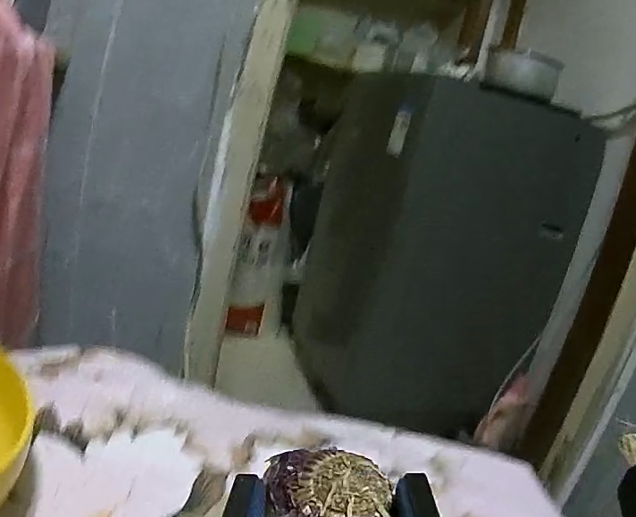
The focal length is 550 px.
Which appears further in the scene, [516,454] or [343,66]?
[343,66]

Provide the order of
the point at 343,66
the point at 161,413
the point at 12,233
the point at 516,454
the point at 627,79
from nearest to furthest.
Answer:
the point at 161,413, the point at 12,233, the point at 516,454, the point at 627,79, the point at 343,66

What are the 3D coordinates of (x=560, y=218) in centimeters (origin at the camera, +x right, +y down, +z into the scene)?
(56.8, -11.0, 120.8)

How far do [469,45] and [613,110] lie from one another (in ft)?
2.608

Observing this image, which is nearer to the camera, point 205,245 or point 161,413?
point 161,413

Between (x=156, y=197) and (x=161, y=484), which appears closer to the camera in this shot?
(x=161, y=484)

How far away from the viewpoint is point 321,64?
5.855 feet

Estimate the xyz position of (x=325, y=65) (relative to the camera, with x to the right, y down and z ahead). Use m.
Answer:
(0.024, -0.659, 1.787)

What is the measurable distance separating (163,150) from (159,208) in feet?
0.238

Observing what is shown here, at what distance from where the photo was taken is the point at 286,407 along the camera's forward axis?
1340mm

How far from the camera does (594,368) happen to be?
915mm

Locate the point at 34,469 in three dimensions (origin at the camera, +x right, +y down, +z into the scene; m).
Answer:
(-0.159, 0.111, 0.259)

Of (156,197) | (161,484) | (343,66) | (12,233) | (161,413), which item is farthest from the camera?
(343,66)

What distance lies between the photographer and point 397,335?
47.22 inches

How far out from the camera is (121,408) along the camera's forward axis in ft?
1.028

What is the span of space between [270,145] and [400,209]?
0.680 meters

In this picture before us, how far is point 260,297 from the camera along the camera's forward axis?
5.489 feet

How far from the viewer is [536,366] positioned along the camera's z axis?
4.095 ft

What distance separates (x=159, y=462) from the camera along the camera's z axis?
279 mm

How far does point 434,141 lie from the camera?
1.072m

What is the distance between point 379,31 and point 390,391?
1362 mm

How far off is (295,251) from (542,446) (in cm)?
97.0
